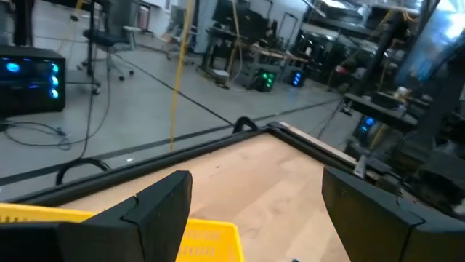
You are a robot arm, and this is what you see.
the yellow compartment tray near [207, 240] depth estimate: 290 millimetres
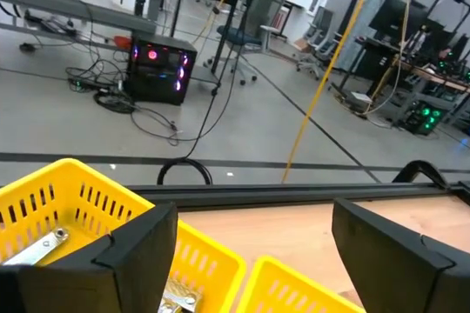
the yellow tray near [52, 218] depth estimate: 212 millimetres
